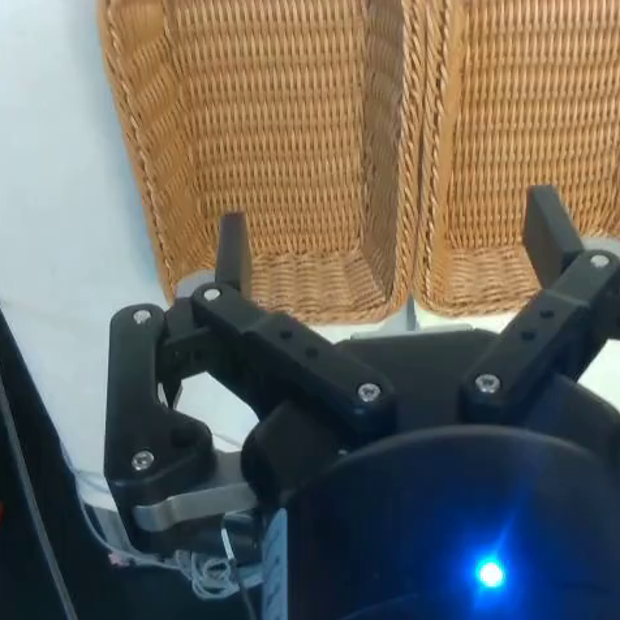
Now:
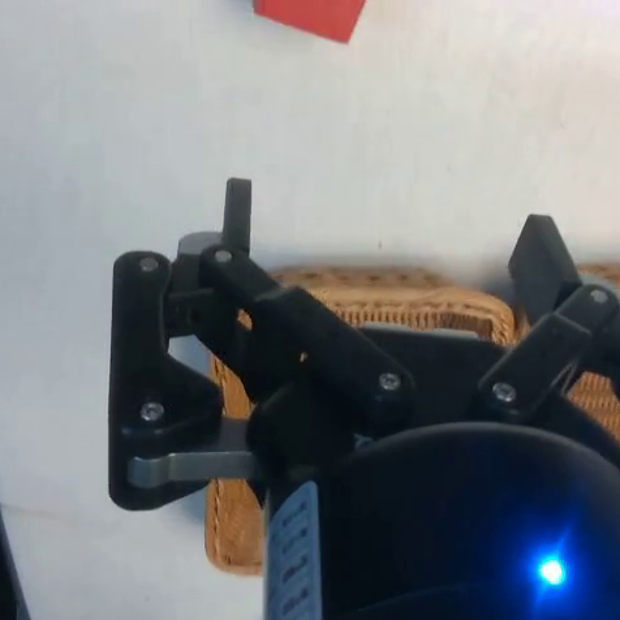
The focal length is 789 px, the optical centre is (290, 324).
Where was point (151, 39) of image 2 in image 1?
out of view
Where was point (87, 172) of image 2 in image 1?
out of view
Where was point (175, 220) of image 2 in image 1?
out of view
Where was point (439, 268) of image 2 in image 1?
out of view
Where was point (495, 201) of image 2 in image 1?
out of view
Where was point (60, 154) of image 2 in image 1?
out of view
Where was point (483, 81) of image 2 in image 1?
out of view
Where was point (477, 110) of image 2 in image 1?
out of view
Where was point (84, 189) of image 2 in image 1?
out of view
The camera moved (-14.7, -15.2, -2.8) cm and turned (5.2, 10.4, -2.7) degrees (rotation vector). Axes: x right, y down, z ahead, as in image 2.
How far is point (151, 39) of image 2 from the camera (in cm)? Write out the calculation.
Match in image 1: out of view, so can't triangulate
Depth by eye ≈ 43.9 cm
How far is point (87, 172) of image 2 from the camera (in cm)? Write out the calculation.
Match in image 1: out of view, so can't triangulate
Depth by eye ≈ 48.6 cm
